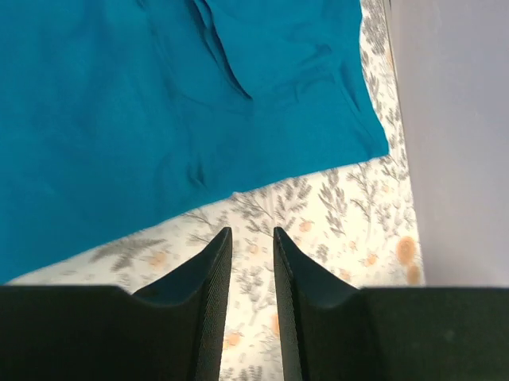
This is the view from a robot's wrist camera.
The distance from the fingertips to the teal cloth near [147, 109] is 169 millimetres.
